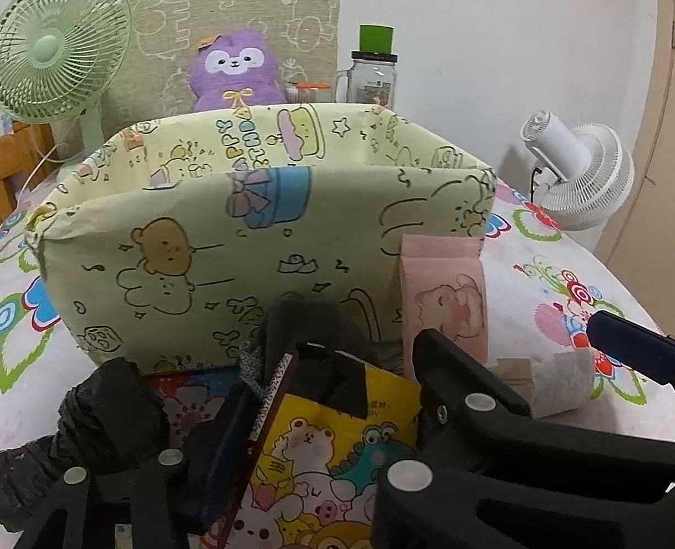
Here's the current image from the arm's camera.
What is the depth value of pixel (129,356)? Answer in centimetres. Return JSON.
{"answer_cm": 13.7}
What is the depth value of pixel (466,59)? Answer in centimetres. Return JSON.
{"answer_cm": 59.8}
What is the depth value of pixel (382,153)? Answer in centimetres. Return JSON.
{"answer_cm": 23.0}
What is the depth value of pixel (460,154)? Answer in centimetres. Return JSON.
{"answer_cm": 15.1}
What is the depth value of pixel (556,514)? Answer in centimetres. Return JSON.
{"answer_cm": 3.6}
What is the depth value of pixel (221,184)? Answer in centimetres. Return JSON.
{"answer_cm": 10.4}
